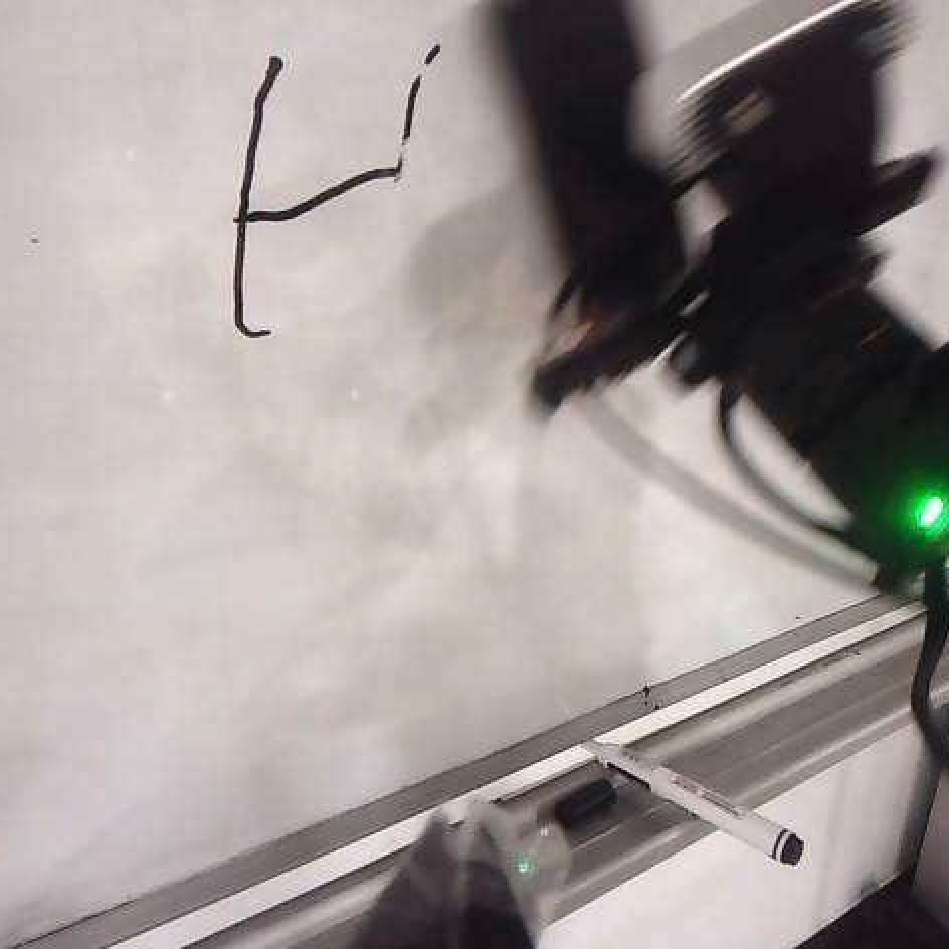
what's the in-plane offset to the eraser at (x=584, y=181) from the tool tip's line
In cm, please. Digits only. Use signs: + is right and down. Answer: (+2.2, -1.6)
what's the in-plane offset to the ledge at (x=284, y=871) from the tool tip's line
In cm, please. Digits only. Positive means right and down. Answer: (-10.6, +26.8)
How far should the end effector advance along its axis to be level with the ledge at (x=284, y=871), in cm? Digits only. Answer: 20.7
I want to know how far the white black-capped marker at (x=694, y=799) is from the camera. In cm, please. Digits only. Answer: 46.9
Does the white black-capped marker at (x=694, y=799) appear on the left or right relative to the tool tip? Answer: right
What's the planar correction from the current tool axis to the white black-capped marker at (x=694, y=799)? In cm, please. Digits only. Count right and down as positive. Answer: (+8.6, +28.9)
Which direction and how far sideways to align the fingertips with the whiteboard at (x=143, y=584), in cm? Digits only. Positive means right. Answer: -13.7
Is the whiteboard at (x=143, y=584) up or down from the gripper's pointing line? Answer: down
